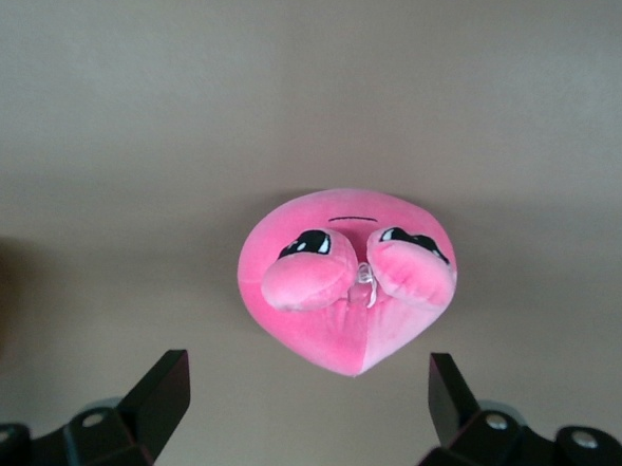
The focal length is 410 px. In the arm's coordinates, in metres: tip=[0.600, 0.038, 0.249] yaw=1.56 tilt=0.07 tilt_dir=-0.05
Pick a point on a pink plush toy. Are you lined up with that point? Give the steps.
Pink plush toy: at (338, 265)
Spot straight below the gripper: (319, 307)
Error right in the picture ≈ 0.011 m
Error up in the picture ≈ 0.021 m
Picture right, in the arm's axes = (cos(yaw), sin(yaw)) = (cos(1.56), sin(1.56)) = (0.011, 1.000)
Picture up, in the arm's axes = (-sin(yaw), cos(yaw)) = (-1.000, 0.011)
Move = error right · picture right + error up · picture up = 0.011 · (0.011, 1.000) + 0.021 · (-1.000, 0.011) = (-0.021, 0.011) m
New position = tip + move = (0.600, 0.038) + (-0.021, 0.011) = (0.579, 0.049) m
Length of the move = √((-0.021)² + 0.011²) = 0.024 m
Lined up (within 0.02 m)? 0.024 ≥ 0.02, so no
